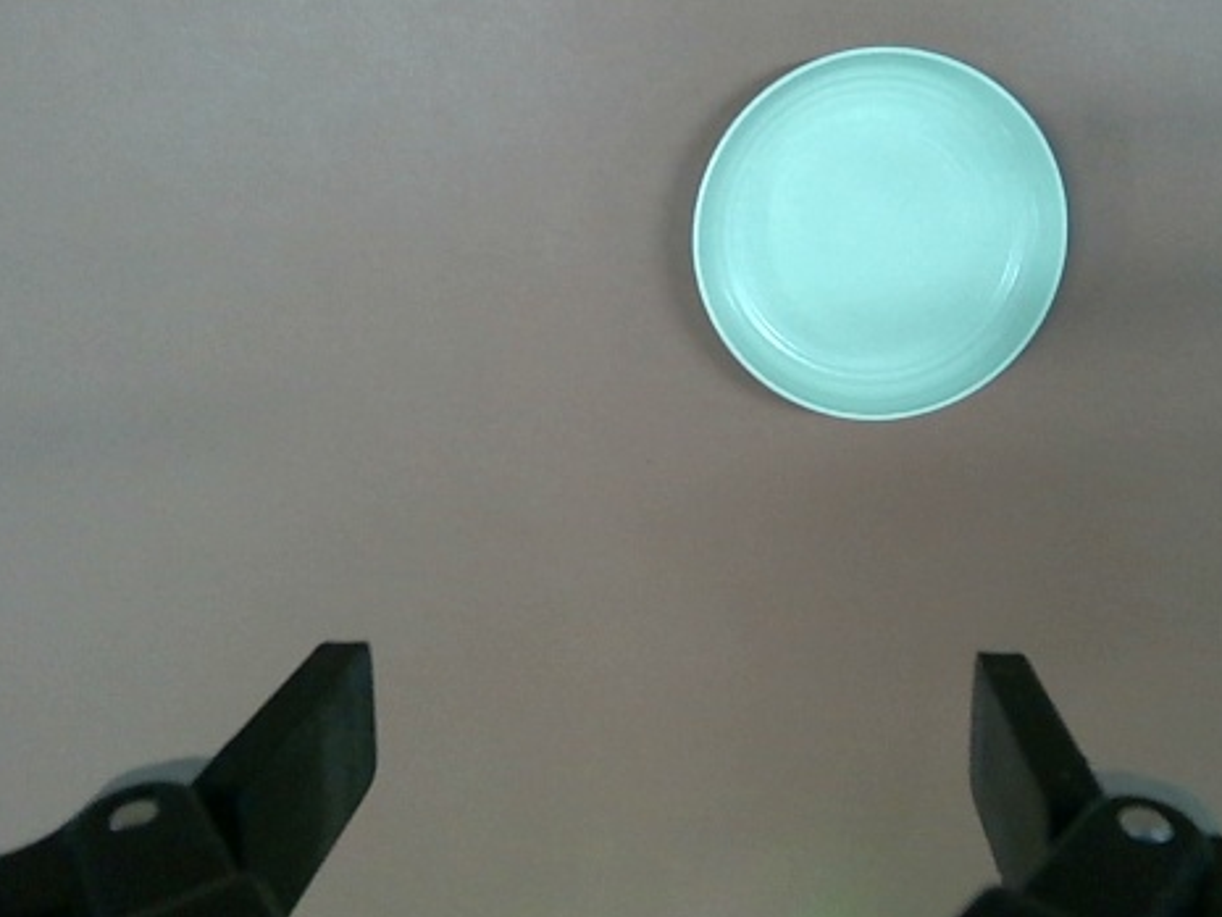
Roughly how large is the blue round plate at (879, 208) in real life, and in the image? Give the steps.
Real size ≈ 19.9 cm
Edges: (880, 48), (880, 419)
Apparent size = 419 - 48 = 371 px
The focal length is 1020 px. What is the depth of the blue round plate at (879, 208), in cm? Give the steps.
Distance from the camera = focal length * real size / apparent size = 1020 * 19.9 / 371 = 54.7 cm
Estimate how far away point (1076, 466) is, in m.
0.600
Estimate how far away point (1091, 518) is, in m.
0.608
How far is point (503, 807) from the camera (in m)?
0.643
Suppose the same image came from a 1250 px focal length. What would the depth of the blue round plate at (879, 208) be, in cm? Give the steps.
Distance from the camera = focal length * real size / apparent size = 1250 * 19.9 / 371 = 67.0 cm
